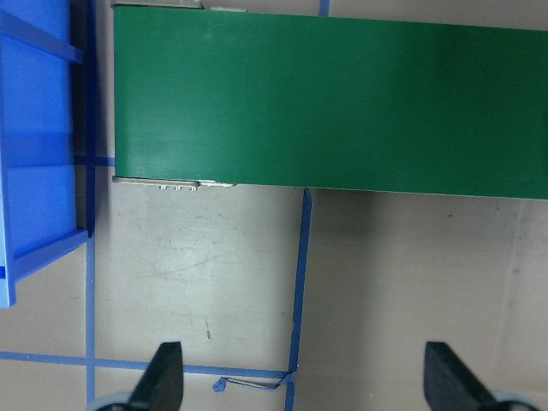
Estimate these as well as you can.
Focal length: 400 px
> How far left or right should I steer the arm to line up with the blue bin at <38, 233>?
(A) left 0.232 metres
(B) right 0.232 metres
(A) left 0.232 metres
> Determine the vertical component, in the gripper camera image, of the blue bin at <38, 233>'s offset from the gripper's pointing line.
Up 0.010 metres
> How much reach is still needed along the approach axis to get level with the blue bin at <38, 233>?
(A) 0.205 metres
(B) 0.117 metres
(A) 0.205 metres
